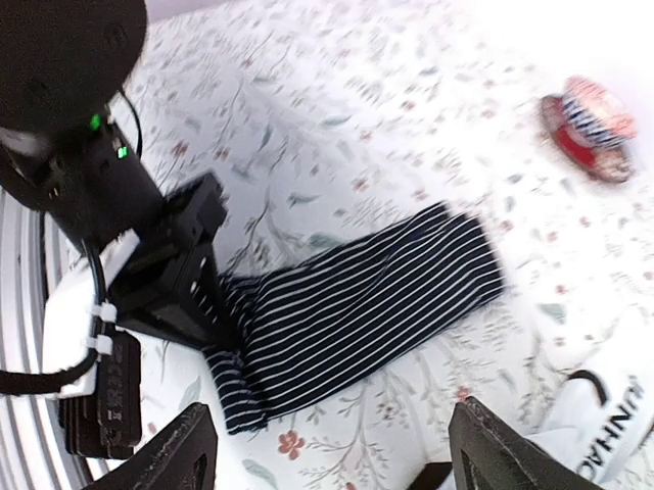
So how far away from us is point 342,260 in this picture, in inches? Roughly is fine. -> 10 inches
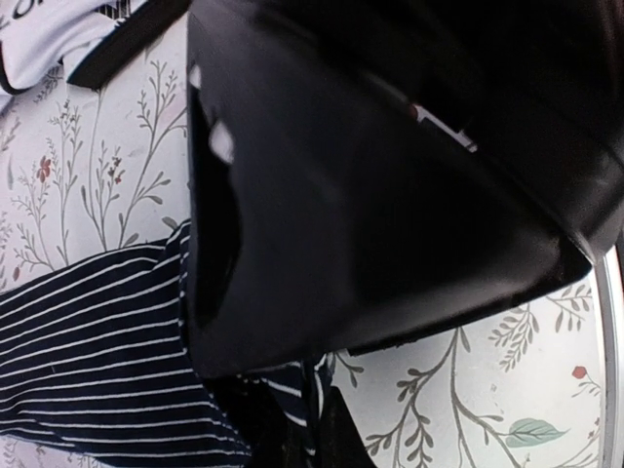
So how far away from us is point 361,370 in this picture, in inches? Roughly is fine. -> 4 inches
